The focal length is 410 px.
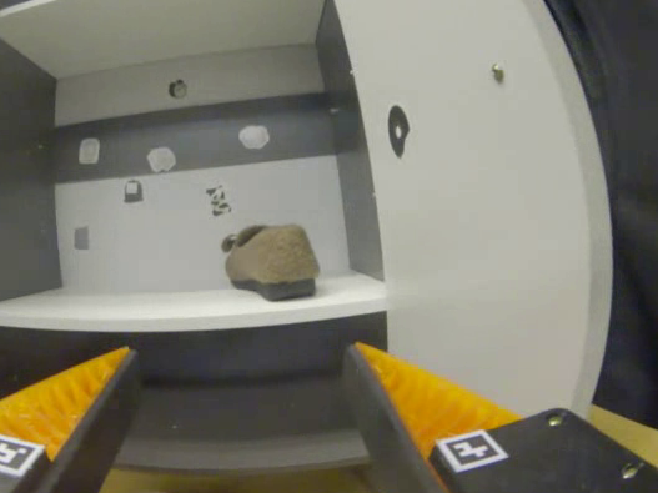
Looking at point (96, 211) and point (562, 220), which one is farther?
point (96, 211)

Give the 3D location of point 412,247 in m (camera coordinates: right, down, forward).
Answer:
(0.066, 0.002, 0.311)

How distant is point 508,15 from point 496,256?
0.426 ft

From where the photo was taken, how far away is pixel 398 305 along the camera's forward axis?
1.169ft

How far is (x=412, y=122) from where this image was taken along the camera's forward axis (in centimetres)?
26.9

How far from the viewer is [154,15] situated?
43.7 centimetres

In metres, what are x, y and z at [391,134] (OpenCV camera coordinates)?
(0.054, -0.101, 0.313)

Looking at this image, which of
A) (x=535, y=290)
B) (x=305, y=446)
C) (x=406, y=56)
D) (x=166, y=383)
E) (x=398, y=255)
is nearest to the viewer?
(x=535, y=290)

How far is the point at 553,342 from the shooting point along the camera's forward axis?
0.504 ft

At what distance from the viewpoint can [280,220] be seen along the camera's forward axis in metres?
0.641

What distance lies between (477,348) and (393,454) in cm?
14.4

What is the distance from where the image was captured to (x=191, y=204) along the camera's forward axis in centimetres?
61.9

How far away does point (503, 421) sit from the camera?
9.7 centimetres

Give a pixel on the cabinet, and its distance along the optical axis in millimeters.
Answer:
(176, 105), 604 millimeters

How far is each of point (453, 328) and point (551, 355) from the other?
0.098 meters

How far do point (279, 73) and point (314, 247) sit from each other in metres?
0.344

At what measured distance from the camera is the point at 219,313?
1.256ft
